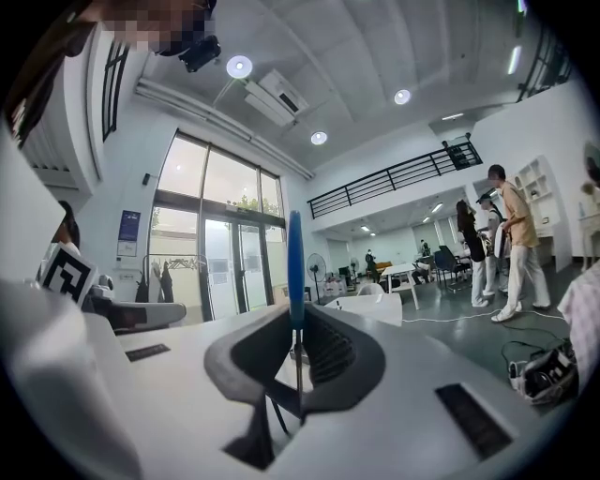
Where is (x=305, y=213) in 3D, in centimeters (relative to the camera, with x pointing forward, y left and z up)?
(481.7, -15.5, 80.9)

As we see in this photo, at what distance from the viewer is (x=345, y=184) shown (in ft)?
14.127

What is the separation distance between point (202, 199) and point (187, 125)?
72.79 inches

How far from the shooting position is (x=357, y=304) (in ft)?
3.373

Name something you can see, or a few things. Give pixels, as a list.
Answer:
- scissors (295, 272)

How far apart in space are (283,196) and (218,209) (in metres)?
2.213

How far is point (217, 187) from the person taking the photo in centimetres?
281.9

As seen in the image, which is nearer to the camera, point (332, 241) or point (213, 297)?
point (213, 297)

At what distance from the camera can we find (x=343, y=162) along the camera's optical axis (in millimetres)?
4379

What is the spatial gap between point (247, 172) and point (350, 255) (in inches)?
224.73

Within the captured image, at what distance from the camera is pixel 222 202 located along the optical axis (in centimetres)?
278.7

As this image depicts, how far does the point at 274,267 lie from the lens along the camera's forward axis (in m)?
3.625

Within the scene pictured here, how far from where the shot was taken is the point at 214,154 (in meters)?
2.896

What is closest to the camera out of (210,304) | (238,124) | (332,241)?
(210,304)

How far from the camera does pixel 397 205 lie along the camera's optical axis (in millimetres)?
3321

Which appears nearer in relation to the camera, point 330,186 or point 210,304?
point 210,304

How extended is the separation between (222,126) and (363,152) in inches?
161.70

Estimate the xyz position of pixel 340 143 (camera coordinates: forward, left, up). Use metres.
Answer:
(4.367, -1.412, 3.271)
